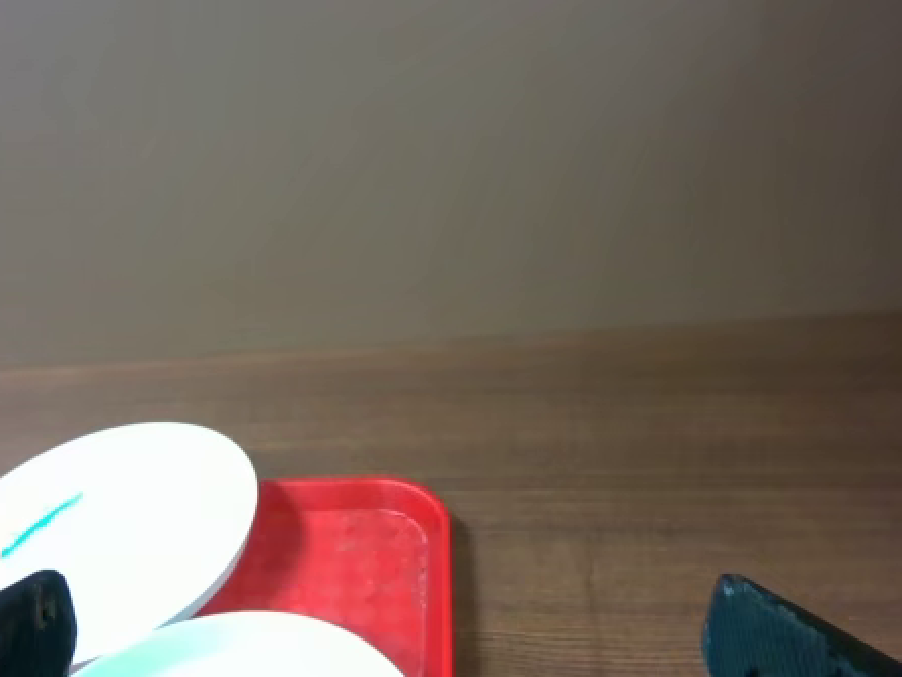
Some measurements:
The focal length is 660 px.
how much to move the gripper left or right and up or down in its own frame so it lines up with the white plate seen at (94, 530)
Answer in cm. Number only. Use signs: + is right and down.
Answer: (-18.3, 19.0)
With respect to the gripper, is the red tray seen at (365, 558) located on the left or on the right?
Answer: left
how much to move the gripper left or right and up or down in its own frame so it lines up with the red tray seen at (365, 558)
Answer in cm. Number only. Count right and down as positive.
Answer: (-1.4, 18.1)
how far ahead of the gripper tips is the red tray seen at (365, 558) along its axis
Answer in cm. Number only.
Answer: 21.7
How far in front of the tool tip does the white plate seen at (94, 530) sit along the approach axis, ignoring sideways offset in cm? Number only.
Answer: 25.0
